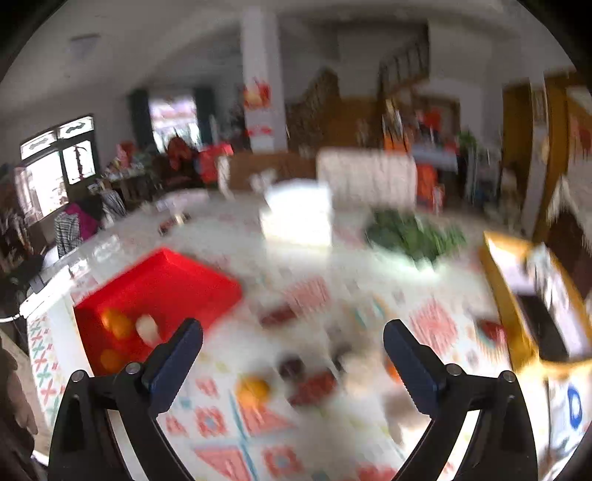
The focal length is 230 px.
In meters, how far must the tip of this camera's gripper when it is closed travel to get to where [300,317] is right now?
0.155

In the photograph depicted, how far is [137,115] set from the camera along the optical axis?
3.633 m

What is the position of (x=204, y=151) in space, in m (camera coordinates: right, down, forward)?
(-1.139, -1.334, 2.546)

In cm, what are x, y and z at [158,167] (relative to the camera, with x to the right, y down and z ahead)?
(-212.0, -138.5, 293.4)

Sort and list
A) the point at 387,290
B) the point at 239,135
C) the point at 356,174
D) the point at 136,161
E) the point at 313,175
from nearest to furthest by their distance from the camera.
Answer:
the point at 387,290 < the point at 356,174 < the point at 313,175 < the point at 239,135 < the point at 136,161

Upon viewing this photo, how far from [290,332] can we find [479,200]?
3805 mm

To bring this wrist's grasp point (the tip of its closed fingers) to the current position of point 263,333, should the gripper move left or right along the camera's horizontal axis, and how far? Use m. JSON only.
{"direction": "left", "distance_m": 0.036}

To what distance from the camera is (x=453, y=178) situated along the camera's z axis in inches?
98.49

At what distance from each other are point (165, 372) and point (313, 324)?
0.219m

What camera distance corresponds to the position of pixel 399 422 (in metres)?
0.148

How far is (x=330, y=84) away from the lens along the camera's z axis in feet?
11.872

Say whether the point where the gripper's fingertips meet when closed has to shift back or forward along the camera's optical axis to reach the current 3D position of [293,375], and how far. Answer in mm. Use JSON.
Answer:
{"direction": "forward", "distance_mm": 65}

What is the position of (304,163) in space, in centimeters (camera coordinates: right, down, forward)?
(5.0, -38.5, 89.7)

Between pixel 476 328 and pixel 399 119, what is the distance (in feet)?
9.437

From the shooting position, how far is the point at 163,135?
4.424 m

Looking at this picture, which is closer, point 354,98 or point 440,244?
point 440,244

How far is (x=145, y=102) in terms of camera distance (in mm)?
3667

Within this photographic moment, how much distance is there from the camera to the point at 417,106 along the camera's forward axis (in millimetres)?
3150

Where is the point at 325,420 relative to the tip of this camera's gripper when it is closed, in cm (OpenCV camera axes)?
(2.9, 11.1, 3.4)

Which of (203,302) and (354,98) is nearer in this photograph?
(203,302)

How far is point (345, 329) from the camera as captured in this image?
25.5 cm

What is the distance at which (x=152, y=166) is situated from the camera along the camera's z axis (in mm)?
2847

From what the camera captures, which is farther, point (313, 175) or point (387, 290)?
point (313, 175)

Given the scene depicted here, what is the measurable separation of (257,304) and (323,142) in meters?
3.634

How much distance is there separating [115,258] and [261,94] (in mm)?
2511

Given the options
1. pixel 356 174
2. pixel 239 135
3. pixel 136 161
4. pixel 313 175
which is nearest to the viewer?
pixel 356 174

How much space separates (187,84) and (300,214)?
22.020 ft
